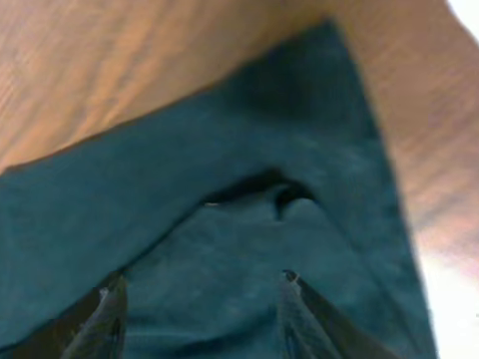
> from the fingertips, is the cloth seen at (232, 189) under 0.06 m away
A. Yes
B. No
B.
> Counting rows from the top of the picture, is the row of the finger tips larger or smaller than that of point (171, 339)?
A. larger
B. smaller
B.
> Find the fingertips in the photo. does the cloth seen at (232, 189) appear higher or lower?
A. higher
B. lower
A.
